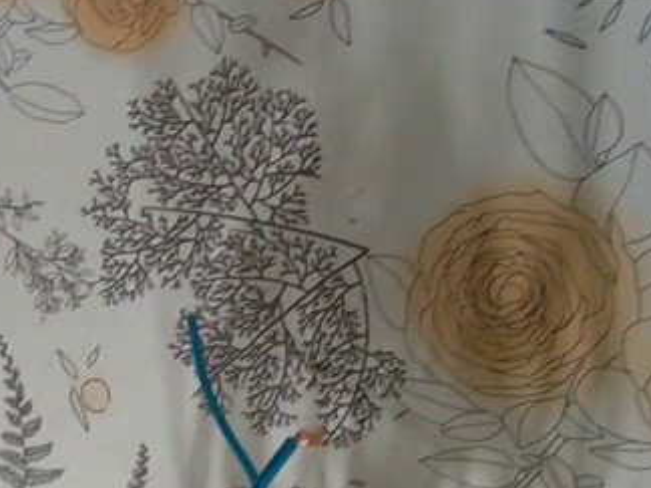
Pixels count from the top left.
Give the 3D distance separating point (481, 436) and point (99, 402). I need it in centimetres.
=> 8.1cm
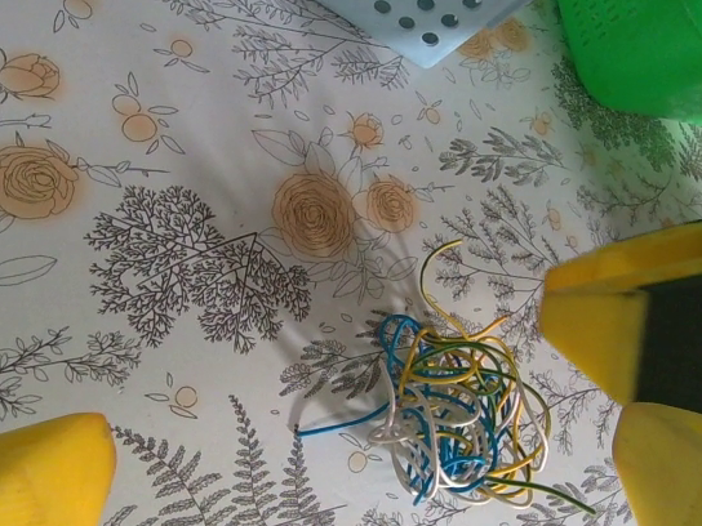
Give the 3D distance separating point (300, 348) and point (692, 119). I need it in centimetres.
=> 37.6cm
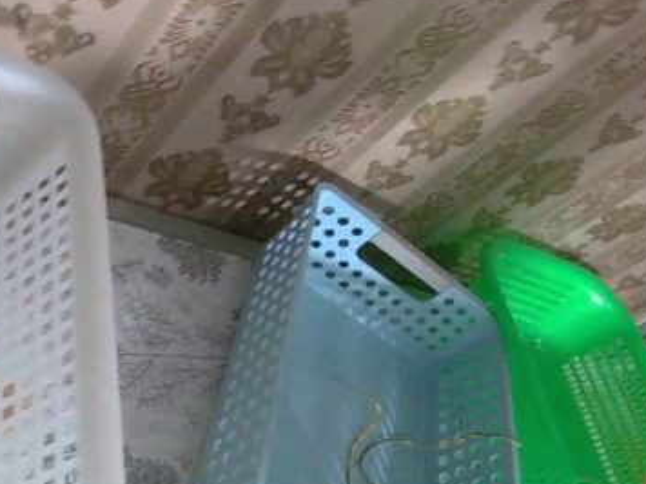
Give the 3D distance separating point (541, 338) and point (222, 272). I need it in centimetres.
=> 42.2cm
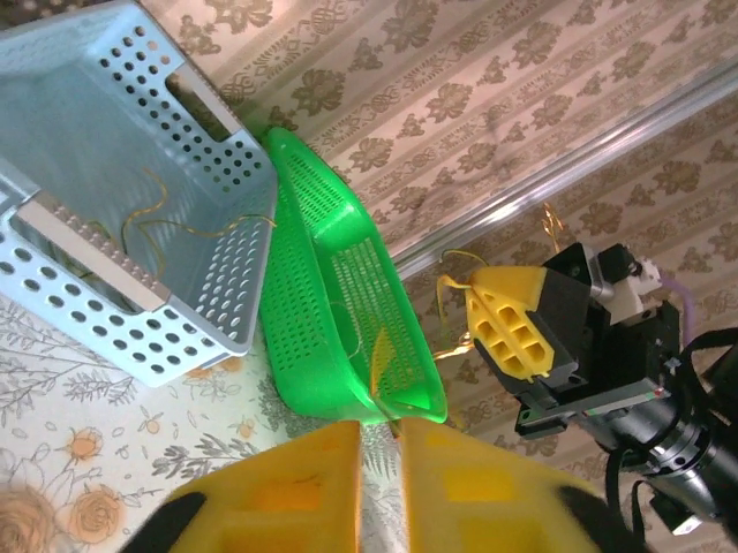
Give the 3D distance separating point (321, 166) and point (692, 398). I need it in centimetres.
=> 51.2cm
